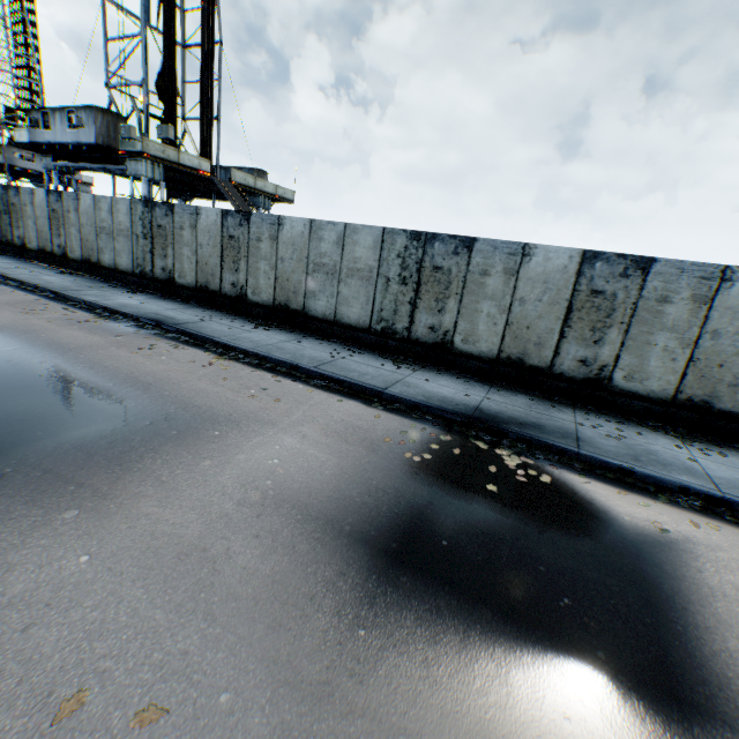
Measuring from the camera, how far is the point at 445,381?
352 inches

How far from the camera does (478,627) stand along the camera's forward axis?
10.1 ft

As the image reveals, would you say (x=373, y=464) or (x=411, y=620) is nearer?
(x=411, y=620)

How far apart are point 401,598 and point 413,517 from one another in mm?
1118

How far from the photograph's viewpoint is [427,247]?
9.65m

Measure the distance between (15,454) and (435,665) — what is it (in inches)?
200

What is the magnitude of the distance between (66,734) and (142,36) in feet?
105

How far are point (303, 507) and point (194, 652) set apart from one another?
5.65ft

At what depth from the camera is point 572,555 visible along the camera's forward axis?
4.06m

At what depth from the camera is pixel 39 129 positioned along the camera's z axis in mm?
22141

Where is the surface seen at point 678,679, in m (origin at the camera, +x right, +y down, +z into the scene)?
(2.42, 2.43, 2.90)

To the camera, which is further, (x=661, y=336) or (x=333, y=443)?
(x=661, y=336)

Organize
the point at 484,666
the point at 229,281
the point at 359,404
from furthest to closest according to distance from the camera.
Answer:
the point at 229,281 → the point at 359,404 → the point at 484,666

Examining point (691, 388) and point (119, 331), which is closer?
point (691, 388)

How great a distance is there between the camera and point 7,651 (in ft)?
7.95

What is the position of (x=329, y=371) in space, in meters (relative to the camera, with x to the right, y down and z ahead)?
(-0.91, 0.04, 8.43)

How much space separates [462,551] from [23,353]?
8833mm

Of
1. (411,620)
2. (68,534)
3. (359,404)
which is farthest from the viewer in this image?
(359,404)

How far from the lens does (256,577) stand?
3225 mm

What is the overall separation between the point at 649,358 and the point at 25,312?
15734 mm

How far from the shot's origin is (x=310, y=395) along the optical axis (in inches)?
291

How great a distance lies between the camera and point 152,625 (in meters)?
2.72

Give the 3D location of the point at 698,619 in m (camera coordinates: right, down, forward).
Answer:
(3.10, 2.36, 3.48)
